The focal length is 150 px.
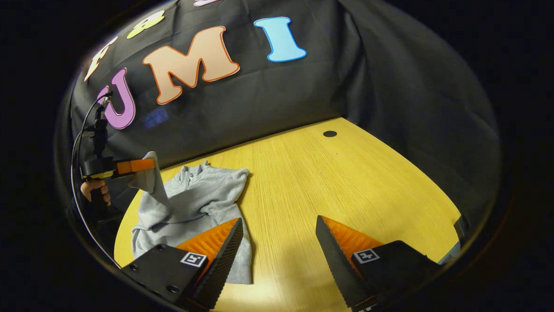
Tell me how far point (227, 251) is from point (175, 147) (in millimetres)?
689

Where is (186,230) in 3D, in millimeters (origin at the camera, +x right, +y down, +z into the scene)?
(-237, 222, 295)

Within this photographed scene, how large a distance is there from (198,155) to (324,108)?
650mm

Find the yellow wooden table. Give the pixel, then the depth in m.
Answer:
(352, 173), 0.362 m

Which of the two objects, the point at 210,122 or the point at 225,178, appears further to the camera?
the point at 210,122

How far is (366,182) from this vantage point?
31.9 centimetres

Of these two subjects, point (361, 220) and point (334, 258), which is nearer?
point (334, 258)

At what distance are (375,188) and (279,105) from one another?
1.635 ft

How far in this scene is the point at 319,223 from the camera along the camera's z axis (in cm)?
13.7

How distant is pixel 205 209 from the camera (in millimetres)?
323

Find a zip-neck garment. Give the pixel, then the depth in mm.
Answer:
(198, 203), 333 mm

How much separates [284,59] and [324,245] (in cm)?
67.2

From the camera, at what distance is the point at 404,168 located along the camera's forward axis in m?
0.306

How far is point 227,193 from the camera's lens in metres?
0.364

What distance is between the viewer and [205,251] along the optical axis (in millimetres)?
76

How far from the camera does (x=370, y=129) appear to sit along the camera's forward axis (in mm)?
716

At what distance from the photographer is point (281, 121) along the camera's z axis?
2.099 ft

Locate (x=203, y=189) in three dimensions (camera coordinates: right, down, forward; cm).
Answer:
(-21.9, 11.3, 40.1)

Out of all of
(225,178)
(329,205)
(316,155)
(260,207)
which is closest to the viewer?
(329,205)
